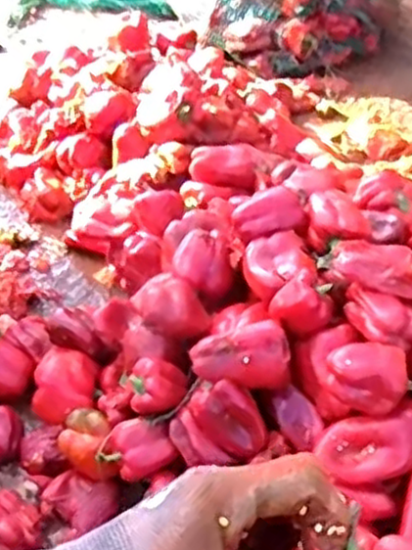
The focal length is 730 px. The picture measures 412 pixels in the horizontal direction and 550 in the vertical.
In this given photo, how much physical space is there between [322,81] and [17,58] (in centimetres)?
51.6

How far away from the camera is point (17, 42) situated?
128.5 centimetres

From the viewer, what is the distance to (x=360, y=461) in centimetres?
66.6

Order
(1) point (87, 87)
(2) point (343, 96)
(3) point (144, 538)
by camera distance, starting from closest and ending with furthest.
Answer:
(3) point (144, 538), (1) point (87, 87), (2) point (343, 96)

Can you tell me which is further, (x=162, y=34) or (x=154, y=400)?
(x=162, y=34)

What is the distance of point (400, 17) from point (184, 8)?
14.30 inches

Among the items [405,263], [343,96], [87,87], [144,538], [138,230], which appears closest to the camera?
[144,538]

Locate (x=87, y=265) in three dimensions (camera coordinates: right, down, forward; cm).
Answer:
(-16.8, -1.3, 103.4)

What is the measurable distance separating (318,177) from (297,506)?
575 millimetres

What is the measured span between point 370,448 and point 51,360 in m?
0.370

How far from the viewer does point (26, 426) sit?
85.7cm

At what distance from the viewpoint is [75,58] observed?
1146 mm

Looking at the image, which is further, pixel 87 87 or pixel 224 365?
pixel 87 87

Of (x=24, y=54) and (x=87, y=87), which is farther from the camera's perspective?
(x=24, y=54)

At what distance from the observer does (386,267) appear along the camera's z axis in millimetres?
674

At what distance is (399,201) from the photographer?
2.667 ft

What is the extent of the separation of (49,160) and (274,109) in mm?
341

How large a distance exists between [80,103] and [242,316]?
448 millimetres

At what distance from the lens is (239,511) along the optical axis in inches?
11.48

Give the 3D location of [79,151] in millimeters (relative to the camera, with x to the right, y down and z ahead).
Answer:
(-178, -173, 1043)

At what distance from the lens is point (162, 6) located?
1323 millimetres

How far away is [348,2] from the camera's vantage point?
1162 mm

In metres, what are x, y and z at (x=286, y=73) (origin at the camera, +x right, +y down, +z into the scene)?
(0.128, -0.323, 1.236)
